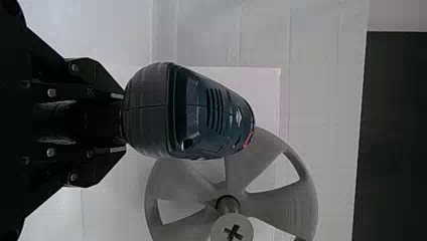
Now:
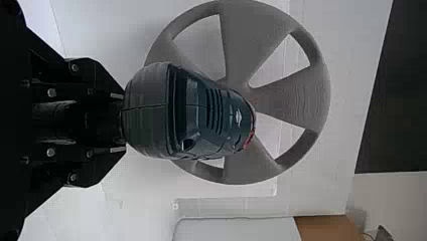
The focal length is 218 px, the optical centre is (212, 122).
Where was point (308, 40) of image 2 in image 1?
[296, 159]
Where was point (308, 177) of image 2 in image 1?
out of view
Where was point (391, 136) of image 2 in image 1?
[380, 217]
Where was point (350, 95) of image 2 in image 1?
[336, 176]
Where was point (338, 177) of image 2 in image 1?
out of view
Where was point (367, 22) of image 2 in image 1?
[344, 112]
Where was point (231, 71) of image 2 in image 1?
[229, 179]
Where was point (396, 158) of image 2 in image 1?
out of view
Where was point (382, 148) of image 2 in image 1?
[373, 230]
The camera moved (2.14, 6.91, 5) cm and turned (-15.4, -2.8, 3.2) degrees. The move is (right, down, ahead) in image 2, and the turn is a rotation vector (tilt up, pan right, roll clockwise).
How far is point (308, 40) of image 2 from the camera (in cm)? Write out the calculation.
In image 1: (296, 159)
Lens distortion: small
Corrected for the turn = (296, 159) rotated by (15.4, 2.8, -3.2) degrees = (308, 95)
Disparity in y = 95 - 40 = 55 px
Pixels from centre = 95 - 122 = -27 px
Depth = (focal length × move down - pixels from centre × move ahead) / disparity = (218 × 6.91 - (-27) × 5) / 55 = (1506.38 - (-135)) / 55 = 1641.38 / 55 = 29.8 cm
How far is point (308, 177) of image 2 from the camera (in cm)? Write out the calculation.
In image 1: out of view, so can't triangulate
Depth ≈ 114.7 cm
